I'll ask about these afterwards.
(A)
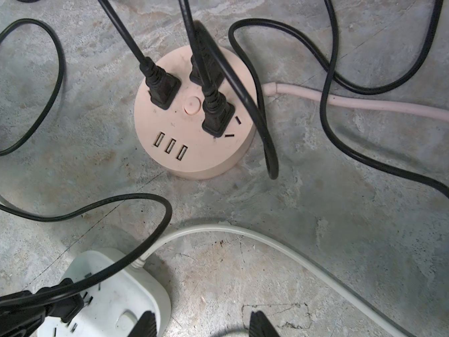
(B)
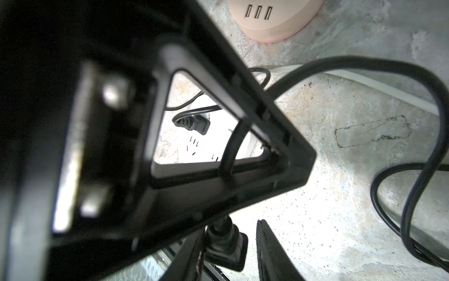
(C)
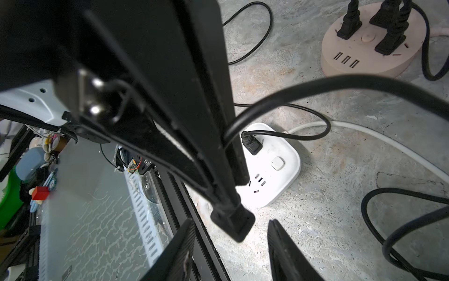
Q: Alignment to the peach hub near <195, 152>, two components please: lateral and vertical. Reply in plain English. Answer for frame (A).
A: Approximately 0.4 cm left and 3.6 cm up.
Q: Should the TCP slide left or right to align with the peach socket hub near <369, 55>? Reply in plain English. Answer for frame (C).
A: I'm going with right.
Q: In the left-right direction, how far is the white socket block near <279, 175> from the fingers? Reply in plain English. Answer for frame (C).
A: Looks like 6.7 cm right.
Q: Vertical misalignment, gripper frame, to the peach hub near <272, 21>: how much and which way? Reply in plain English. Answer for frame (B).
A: Moving 11.6 cm up aligns it.
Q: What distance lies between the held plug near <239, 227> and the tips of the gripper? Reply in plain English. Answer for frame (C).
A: 0.9 cm from the fingertips.
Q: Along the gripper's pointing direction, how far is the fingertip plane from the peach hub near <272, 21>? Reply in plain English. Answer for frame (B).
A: Around 13.3 cm to go.
